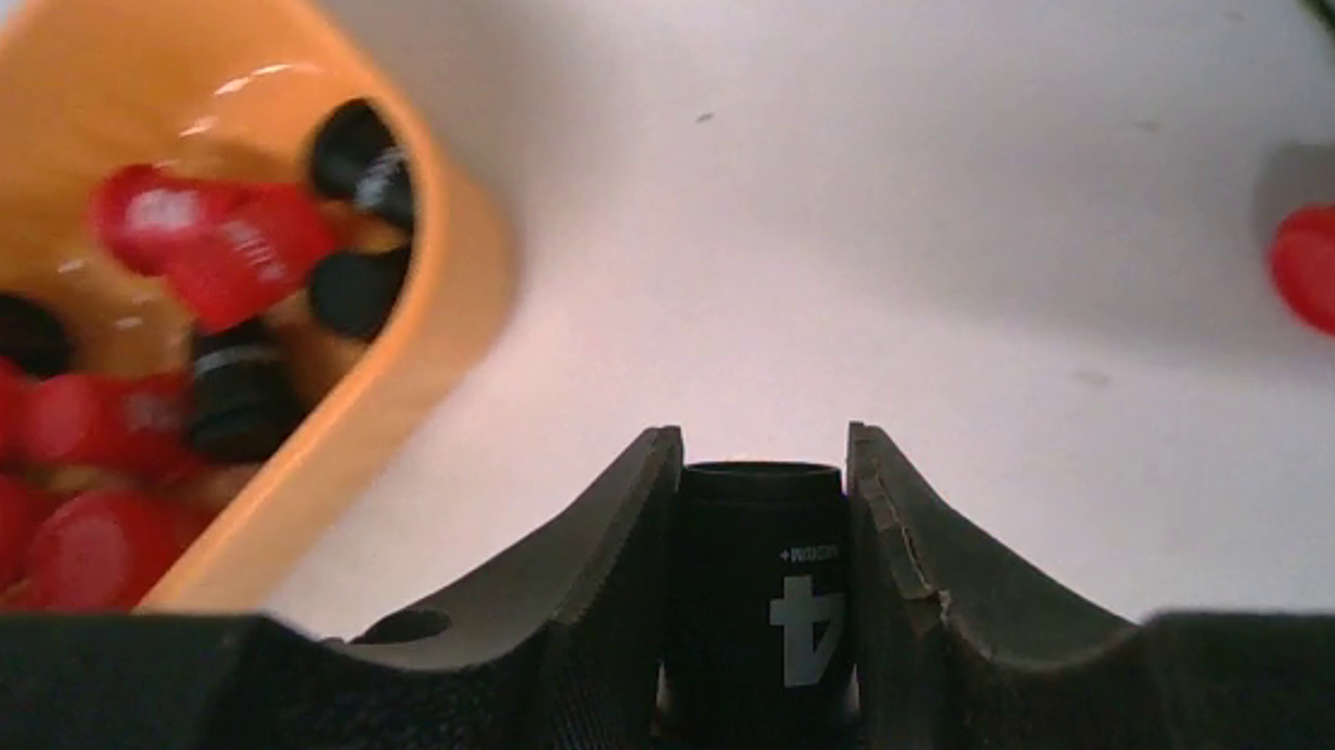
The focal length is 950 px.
**Does the red coffee capsule at pixel column 263, row 251 come in wider than 4 cm? (Y/N)**
N

**To place the black capsule at pixel column 354, row 287 at the horizontal centre of the image, should we move it left or right?**
right

